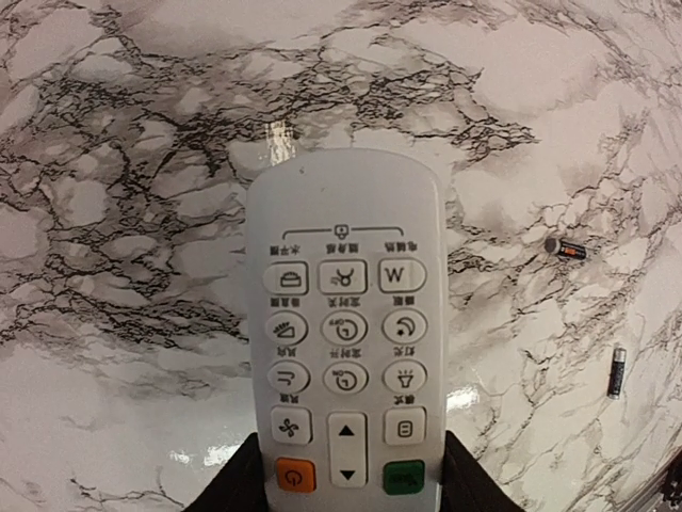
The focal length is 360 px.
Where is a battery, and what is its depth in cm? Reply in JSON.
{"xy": [619, 352], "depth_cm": 23.4}
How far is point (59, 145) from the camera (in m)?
0.127
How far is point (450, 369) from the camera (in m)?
0.185
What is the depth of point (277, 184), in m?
0.080
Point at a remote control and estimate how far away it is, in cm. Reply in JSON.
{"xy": [346, 282], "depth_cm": 7.7}
